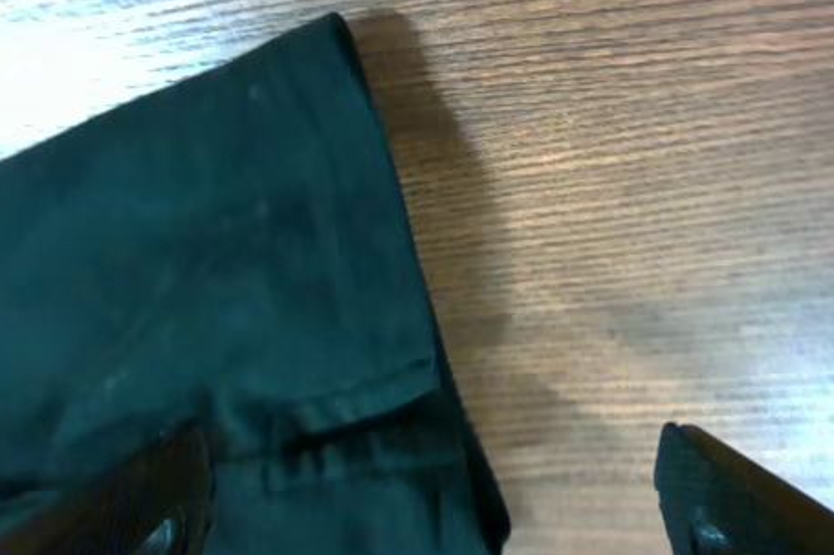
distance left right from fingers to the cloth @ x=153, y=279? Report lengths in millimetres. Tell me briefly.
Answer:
That's 84 mm left.
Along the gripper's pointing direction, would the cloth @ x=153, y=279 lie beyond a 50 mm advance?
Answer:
yes
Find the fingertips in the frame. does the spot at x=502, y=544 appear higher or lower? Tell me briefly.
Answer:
In the frame, the spot at x=502, y=544 appears lower than the fingertips.
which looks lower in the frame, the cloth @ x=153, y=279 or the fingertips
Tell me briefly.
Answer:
The fingertips are lower in the frame.
